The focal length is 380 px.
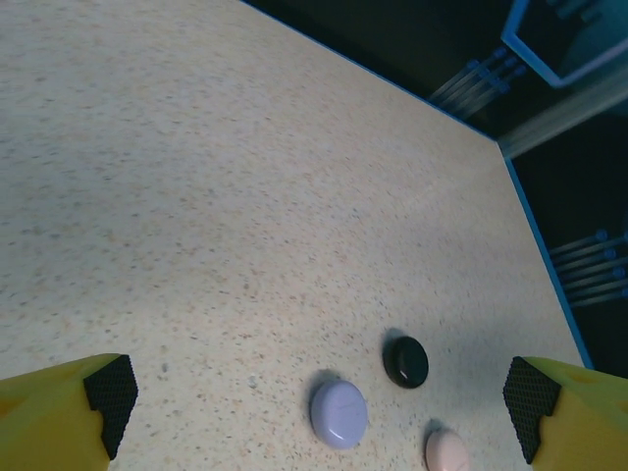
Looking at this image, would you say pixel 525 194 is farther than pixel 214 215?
Yes

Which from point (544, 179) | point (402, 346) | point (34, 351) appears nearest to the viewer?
point (34, 351)

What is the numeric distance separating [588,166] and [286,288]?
2.376 feet

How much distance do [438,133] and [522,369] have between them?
2.030 feet

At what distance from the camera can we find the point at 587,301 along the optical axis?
715mm

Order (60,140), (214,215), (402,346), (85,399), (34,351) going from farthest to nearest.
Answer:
(402,346), (214,215), (60,140), (34,351), (85,399)

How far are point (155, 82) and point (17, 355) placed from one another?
0.760ft

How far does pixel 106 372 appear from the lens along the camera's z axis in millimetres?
82

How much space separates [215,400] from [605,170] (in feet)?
2.660

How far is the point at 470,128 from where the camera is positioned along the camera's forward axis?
29.75 inches

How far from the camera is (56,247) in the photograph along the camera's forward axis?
23.1 cm

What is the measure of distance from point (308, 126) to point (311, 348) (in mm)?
247

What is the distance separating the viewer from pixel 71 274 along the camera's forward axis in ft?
0.755

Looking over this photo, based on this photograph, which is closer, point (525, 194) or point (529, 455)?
point (529, 455)

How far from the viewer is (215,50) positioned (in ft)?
1.268

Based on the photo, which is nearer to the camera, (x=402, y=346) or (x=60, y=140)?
(x=60, y=140)

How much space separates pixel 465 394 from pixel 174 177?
375 millimetres

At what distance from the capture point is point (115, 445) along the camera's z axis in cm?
8.7

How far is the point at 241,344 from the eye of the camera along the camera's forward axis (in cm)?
28.1

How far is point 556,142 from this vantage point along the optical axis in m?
0.793

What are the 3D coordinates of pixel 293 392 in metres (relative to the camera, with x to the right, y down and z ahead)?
(-0.015, 0.120, 0.292)

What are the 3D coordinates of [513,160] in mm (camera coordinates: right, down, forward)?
(453, -169, 860)

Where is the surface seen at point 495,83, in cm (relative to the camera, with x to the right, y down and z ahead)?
(32.9, -27.4, 68.8)
